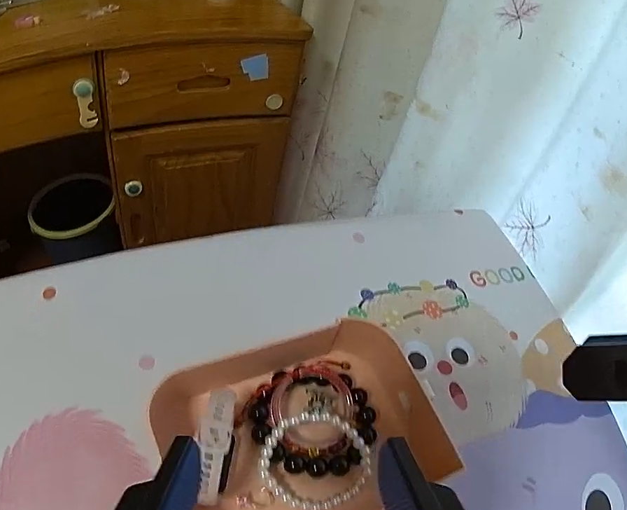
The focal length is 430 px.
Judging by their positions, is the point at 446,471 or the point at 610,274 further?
the point at 610,274

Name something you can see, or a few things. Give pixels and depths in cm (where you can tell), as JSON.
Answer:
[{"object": "dark bin", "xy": [73, 215], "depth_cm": 102.3}, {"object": "white pearl bracelet", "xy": [322, 499]}, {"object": "red cord bracelet", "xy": [308, 373]}, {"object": "black bead bracelet", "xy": [322, 464]}, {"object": "wooden desk", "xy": [147, 96], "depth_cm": 65.0}, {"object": "white watch", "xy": [217, 425], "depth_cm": 22.4}]

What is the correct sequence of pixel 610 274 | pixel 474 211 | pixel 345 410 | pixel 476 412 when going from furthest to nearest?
pixel 474 211 → pixel 610 274 → pixel 476 412 → pixel 345 410

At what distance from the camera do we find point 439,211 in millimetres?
540

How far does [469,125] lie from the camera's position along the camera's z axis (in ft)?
1.542

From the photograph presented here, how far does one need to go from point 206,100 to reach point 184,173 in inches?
6.38

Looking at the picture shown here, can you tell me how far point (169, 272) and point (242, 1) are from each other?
25.86 inches

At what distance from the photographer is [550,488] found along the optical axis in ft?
0.954

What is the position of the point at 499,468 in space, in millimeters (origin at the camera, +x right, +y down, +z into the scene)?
(156, 165, 296)

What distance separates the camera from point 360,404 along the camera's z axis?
0.297 meters

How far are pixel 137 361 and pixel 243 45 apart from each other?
552 millimetres

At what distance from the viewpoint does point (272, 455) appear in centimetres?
26.1

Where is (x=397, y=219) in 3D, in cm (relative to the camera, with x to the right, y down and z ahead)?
(9.2, -4.0, 46.7)

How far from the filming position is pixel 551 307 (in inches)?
17.20

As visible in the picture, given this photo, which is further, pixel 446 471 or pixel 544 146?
pixel 544 146

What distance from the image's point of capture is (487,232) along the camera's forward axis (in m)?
0.494

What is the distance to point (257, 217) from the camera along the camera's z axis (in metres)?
0.969

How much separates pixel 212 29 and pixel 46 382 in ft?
1.873
